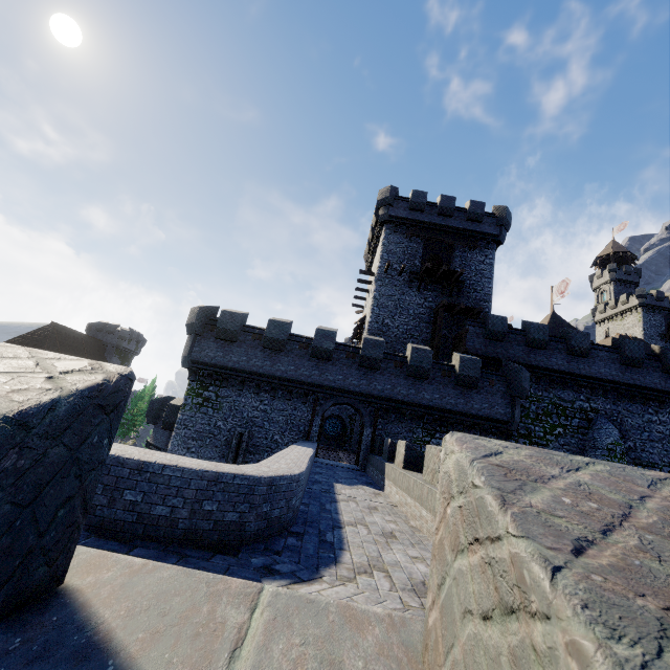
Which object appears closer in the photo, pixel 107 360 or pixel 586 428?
pixel 586 428

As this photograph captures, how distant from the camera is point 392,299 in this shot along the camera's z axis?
89.9 ft

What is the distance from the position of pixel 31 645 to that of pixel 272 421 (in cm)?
1964

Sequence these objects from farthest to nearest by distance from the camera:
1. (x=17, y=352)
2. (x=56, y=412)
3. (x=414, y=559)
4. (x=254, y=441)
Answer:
(x=254, y=441)
(x=414, y=559)
(x=17, y=352)
(x=56, y=412)

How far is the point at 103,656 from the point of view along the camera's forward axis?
1.15 m

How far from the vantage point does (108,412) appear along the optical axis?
1589mm

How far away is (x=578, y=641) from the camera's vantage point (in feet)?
2.35

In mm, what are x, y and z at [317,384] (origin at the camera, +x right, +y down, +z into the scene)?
(-1047, 3015, 20312)

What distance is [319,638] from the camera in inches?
58.4

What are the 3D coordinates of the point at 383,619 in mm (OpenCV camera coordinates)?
(253, 1480, 1744)

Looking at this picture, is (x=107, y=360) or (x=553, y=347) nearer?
(x=553, y=347)

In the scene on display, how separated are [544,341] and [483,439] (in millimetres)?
26441

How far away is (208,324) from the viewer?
2106cm

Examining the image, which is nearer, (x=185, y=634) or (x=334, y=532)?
(x=185, y=634)

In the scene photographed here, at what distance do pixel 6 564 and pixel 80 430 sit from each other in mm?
479

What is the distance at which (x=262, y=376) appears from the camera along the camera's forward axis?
20453 millimetres

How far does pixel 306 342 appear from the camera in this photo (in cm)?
2092

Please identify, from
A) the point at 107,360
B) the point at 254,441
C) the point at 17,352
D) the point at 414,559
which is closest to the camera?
the point at 17,352

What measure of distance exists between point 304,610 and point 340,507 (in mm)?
8045

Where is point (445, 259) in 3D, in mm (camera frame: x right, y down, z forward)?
(9710, -6673, 29453)

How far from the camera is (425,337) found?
87.4 feet

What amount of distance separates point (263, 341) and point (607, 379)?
24133mm

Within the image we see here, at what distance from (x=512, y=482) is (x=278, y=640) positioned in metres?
1.18
